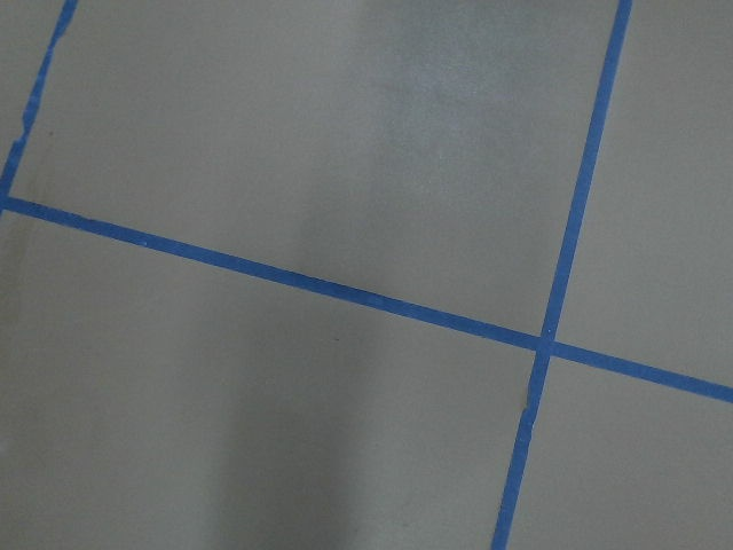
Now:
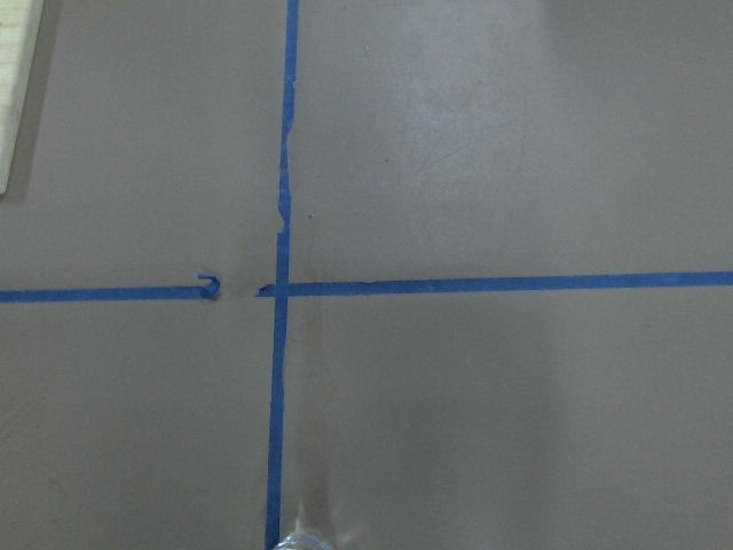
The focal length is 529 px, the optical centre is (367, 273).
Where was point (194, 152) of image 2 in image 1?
out of view
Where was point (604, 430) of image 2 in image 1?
[253, 422]
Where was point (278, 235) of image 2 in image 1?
[14, 143]
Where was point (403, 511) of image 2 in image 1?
[44, 443]
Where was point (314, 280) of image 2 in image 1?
[33, 199]
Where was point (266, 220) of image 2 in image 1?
[7, 124]
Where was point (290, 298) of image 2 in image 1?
[5, 211]
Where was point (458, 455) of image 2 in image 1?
[112, 407]
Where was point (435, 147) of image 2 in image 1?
[200, 97]
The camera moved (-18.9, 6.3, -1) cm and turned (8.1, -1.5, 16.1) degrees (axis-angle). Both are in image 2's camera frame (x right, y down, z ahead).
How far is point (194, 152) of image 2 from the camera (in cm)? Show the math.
Same point in image 1: out of view, so can't triangulate
Depth by eye ≈ 43.3 cm
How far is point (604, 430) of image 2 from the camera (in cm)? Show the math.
Same point in image 1: (253, 422)
Lens distortion: small
Corrected for the turn = (253, 422) rotated by (-8.1, 1.5, -16.1) degrees = (320, 531)
Shift in x = 320 - 604 = -284 px
Pixels from centre = 320 - 367 = -47 px
Depth = (focal length × move right - pixels from centre × move ahead) / shift = (529 × (-18.9) - (-47) × (-1)) / (-284) = (-9998.1 - 47) / (-284) = -10045.1 / (-284) = 35.4 cm
